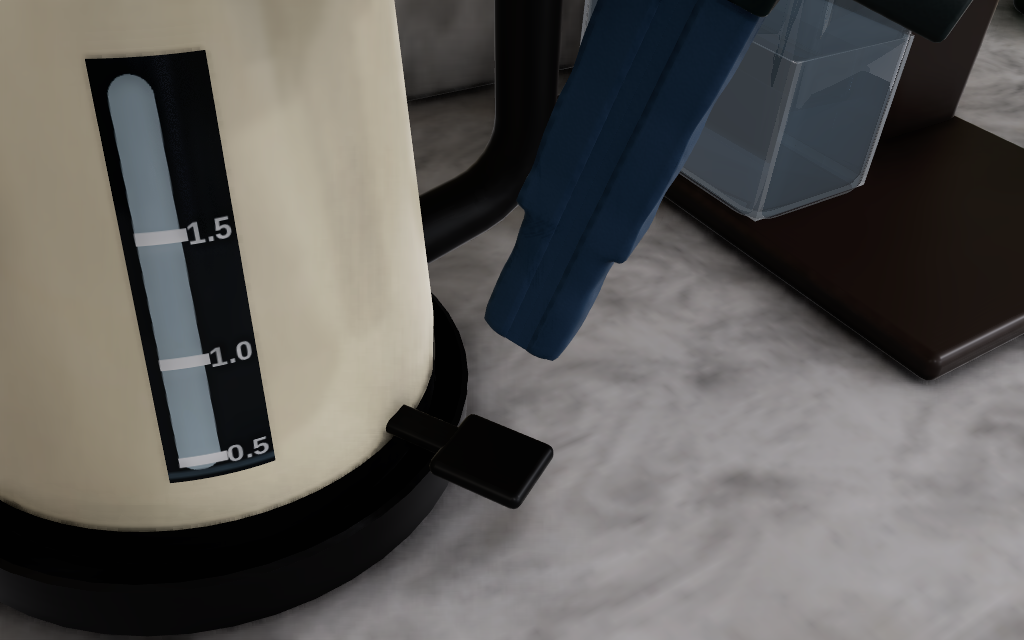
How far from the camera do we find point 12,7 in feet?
0.578

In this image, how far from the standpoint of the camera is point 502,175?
1.092 feet

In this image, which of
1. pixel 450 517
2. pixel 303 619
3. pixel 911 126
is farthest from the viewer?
pixel 911 126

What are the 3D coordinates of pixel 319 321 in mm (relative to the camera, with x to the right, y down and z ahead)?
(-50, 0, 238)

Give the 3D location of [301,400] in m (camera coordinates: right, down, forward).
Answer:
(-0.056, 0.021, 0.245)

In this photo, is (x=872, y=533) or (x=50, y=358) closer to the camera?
(x=50, y=358)

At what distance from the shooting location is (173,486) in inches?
9.51

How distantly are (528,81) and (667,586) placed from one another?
6.74 inches

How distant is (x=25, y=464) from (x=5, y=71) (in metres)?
0.107

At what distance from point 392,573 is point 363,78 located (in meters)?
0.149

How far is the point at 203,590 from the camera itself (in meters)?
0.250

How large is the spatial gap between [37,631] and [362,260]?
0.463ft

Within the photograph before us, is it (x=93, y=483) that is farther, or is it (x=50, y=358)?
(x=93, y=483)

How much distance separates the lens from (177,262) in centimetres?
20.9

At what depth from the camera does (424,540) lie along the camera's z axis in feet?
0.964

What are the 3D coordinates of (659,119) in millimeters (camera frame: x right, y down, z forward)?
(28, -38, 176)

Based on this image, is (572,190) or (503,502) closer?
(572,190)

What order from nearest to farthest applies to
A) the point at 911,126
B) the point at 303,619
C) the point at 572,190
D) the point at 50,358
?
1. the point at 572,190
2. the point at 50,358
3. the point at 303,619
4. the point at 911,126

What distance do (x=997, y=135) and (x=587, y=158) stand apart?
0.474 metres

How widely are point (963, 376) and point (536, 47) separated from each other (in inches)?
8.71

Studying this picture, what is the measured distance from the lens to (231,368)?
22.8cm

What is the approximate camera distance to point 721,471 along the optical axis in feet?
1.069

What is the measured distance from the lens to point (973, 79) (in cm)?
62.9
